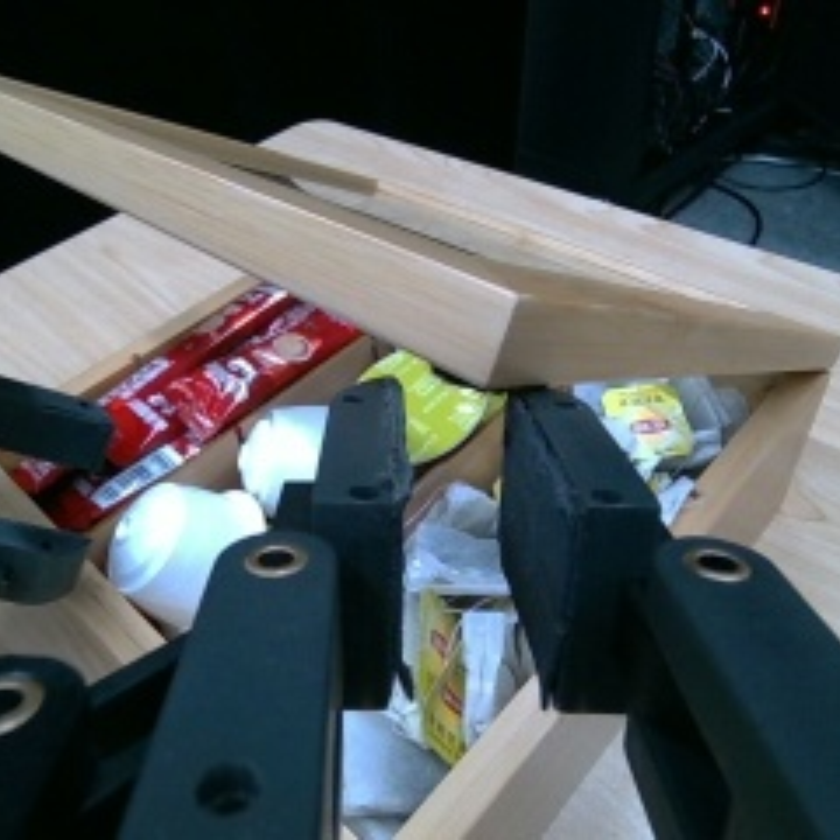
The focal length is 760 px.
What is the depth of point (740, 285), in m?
0.417
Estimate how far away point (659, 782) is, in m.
0.069
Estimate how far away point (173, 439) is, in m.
0.271
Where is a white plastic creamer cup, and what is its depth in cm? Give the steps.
Location: (183, 523)
Edge pixels: (132, 601), (216, 493)
Size in the image = √((216 − 132)² + (601 − 493)²) = 137 px
True size ≈ 4.0 cm
Distance = focal length × true size ÷ size in the image = 760 × 4.0 ÷ 137 = 22.2 cm
